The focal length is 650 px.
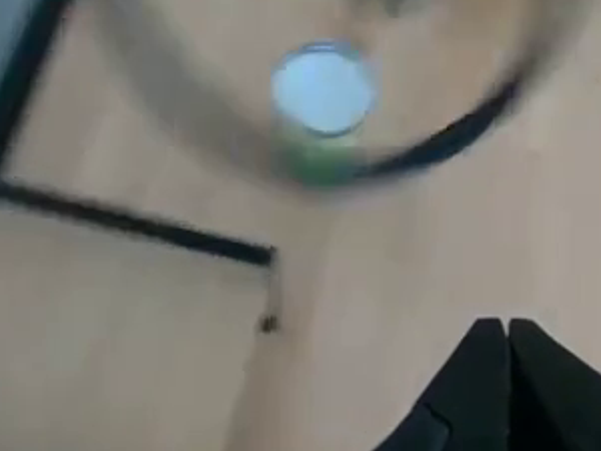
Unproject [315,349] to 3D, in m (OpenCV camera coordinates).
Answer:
(0.012, 0.090, 0.479)

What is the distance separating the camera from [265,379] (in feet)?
1.55

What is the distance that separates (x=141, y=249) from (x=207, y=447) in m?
0.10

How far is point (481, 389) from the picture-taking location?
0.08m

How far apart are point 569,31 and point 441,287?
28.2cm

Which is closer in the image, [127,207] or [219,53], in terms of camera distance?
[127,207]

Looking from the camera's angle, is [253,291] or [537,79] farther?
[537,79]

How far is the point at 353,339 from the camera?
481 millimetres

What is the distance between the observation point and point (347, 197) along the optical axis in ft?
1.70

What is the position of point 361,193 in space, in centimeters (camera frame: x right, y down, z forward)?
(5.0, -2.5, 51.9)

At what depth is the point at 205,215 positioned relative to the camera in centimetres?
51.0

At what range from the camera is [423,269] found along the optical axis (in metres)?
0.50

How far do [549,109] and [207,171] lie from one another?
296 mm

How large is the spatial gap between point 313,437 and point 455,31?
36.6 cm

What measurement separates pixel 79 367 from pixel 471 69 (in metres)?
0.40

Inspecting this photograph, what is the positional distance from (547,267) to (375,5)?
0.27m

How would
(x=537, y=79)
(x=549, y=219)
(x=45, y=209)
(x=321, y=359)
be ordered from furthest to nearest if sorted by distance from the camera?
1. (x=537, y=79)
2. (x=549, y=219)
3. (x=321, y=359)
4. (x=45, y=209)

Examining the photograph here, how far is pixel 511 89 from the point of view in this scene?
0.55 metres

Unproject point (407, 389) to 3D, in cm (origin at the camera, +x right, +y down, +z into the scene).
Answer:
(7.9, 12.1, 47.0)

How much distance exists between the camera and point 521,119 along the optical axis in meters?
0.55

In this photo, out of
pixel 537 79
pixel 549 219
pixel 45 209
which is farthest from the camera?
pixel 537 79

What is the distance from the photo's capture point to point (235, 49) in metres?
0.56

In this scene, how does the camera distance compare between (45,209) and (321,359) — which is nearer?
(45,209)
